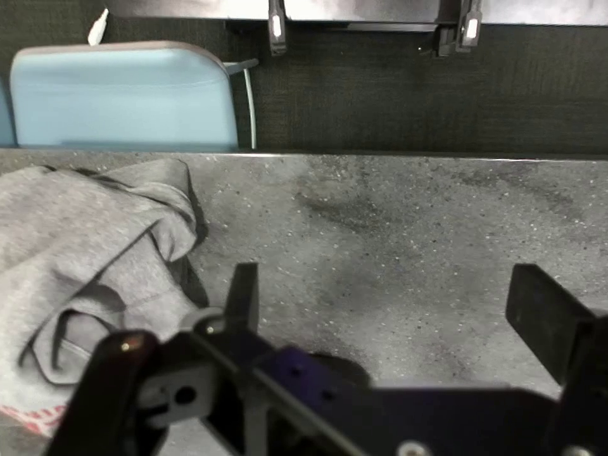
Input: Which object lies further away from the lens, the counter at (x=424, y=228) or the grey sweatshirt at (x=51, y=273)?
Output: counter
